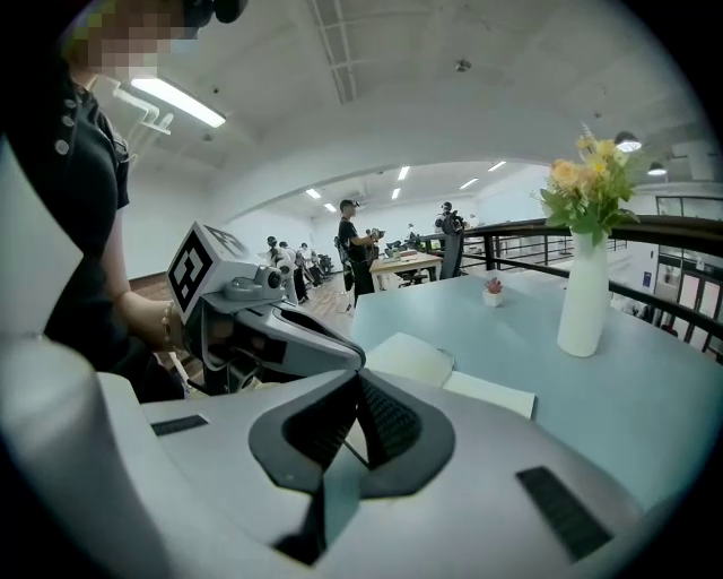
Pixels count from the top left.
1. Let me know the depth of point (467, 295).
0.60 m from the camera.
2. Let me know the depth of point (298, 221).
5.37 m from the camera.
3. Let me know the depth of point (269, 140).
2.21 m from the camera.
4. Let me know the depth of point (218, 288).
0.11 m from the camera.
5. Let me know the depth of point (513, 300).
0.46 m from the camera.
